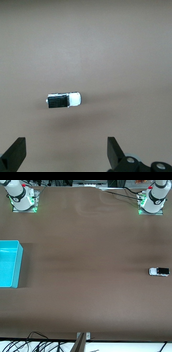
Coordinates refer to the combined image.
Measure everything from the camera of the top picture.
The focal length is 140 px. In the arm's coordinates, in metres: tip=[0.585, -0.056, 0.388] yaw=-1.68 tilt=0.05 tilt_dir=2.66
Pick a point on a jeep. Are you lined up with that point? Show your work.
Jeep: at (64, 100)
Going straight down, the gripper lands at: (75, 89)
Offset right in the picture ≈ -0.039 m
Offset up in the picture ≈ -0.033 m
Picture right, in the arm's axes = (cos(yaw), sin(yaw)) = (cos(-1.68), sin(-1.68)) = (-0.109, -0.994)
Picture up, in the arm's axes = (-sin(yaw), cos(yaw)) = (0.994, -0.109)
Move = offset right × picture right + offset up × picture up = -0.039 × (-0.109, -0.994) + (-0.033) × (0.994, -0.109) = (-0.029, 0.042) m
Goal = tip + move = (0.585, -0.056) + (-0.029, 0.042) = (0.556, -0.014) m
Length of the move = √((-0.029)² + 0.042²) = 0.051 m
Lined up (within 0.02 m)? 0.051 ≥ 0.02, so no
